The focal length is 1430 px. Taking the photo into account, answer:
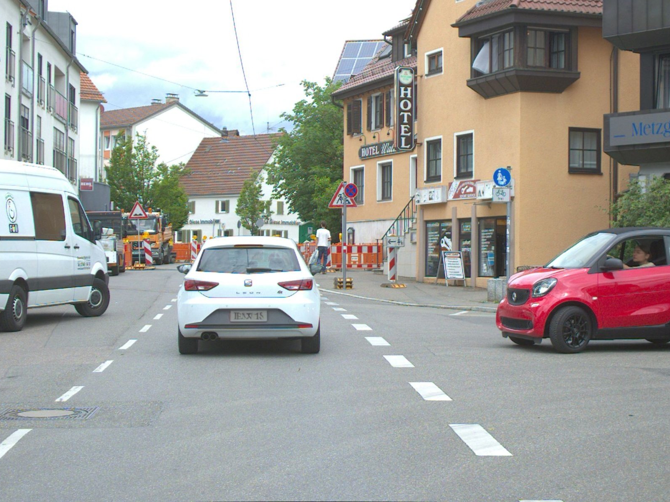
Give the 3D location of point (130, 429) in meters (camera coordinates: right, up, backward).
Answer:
(-1.58, -1.36, -11.03)

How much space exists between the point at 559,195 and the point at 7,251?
21859mm

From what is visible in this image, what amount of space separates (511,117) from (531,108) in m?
1.14

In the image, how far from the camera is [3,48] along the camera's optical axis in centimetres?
5151

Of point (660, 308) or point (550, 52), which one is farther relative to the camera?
point (550, 52)

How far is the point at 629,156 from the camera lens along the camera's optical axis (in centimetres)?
3339

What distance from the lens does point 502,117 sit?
41.1 meters

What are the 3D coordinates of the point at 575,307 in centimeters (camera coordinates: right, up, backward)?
(297, -69, -1778)

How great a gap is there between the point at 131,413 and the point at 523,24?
95.9 feet

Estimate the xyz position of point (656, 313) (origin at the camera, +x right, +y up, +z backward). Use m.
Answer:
(3.94, -0.77, -17.68)

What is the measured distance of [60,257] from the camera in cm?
2282

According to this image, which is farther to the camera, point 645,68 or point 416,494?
point 645,68

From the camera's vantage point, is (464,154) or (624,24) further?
(464,154)

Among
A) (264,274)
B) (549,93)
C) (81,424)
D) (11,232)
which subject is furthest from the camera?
(549,93)

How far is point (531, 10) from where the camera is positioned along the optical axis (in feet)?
127

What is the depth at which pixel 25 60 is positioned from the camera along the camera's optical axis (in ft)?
187

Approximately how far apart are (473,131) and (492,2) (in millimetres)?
3816

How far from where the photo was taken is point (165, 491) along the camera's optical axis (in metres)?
8.47

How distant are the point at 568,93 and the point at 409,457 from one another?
31.3 metres

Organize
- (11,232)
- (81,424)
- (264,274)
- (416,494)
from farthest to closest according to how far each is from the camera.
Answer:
(11,232), (264,274), (81,424), (416,494)

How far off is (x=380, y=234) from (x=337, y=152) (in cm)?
1545

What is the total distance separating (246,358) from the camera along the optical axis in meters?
17.0

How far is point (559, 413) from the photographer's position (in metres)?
12.0
